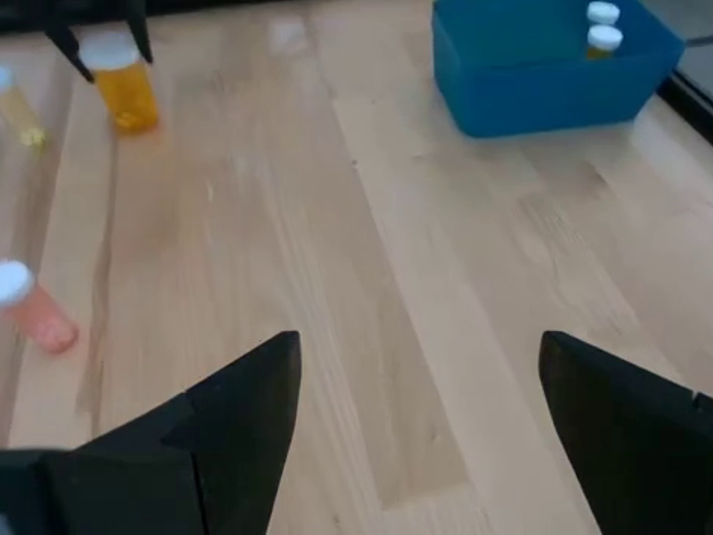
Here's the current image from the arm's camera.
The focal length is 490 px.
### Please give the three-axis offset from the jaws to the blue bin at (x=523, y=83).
It's 10.6 cm right, 5.5 cm up and 30.5 cm forward.

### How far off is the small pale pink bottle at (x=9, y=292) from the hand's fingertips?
Looks like 24.1 cm.

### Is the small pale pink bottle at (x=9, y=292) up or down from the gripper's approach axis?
In the tool frame, the vertical direction toward the small pale pink bottle at (x=9, y=292) is down.

